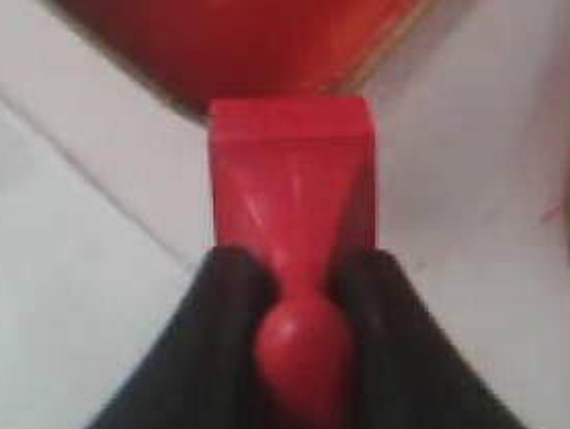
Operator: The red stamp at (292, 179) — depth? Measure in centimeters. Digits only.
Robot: 11.1
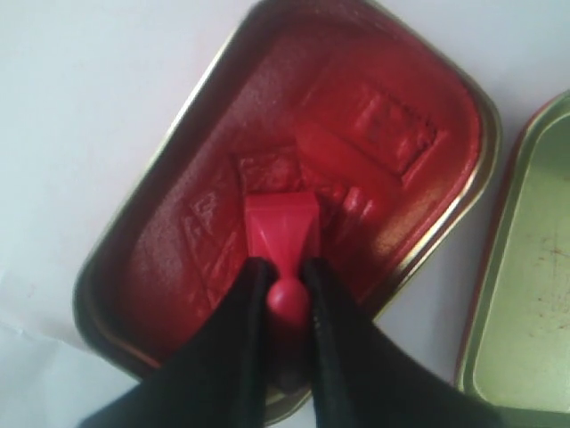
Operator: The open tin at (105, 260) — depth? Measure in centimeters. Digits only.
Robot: 13.3
